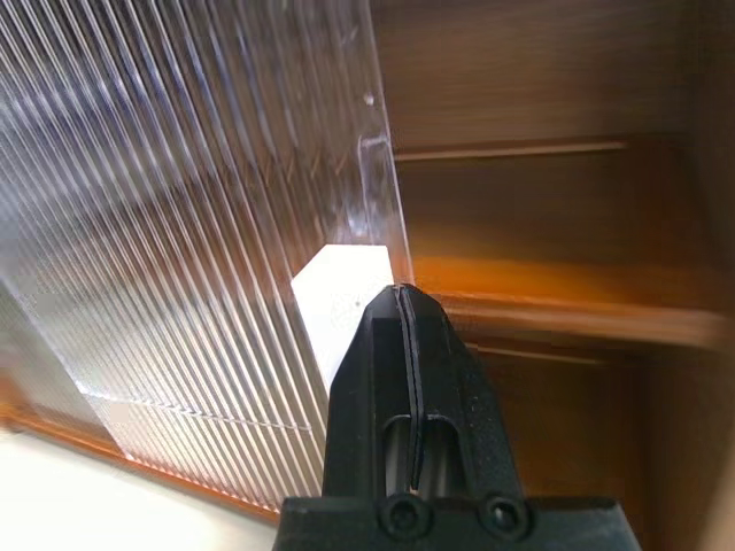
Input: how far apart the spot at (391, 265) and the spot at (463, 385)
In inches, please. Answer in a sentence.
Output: The actual distance between the spot at (391, 265) and the spot at (463, 385) is close to 2.0 in.
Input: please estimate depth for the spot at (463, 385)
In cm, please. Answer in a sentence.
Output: The range from the camera to the spot at (463, 385) is 7.7 cm.
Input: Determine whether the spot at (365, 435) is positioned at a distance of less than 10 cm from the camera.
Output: yes
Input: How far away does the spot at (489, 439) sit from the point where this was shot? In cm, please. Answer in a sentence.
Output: The spot at (489, 439) appears at a camera distance of 6.9 cm.
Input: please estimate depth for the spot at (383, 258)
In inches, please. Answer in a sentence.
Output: Measured from the camera, the spot at (383, 258) is 4.8 in away.
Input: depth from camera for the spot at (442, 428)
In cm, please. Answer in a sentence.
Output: From the lens, the spot at (442, 428) is about 7.1 cm away.
